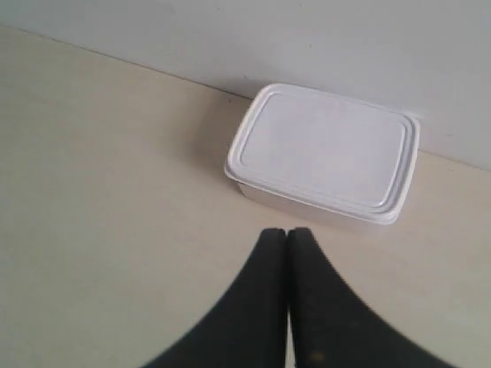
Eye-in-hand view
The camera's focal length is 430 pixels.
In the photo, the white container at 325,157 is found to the right of the gripper.
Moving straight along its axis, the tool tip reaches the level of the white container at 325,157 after 314 mm.
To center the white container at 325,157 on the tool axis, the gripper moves 47 mm right and 101 mm down.
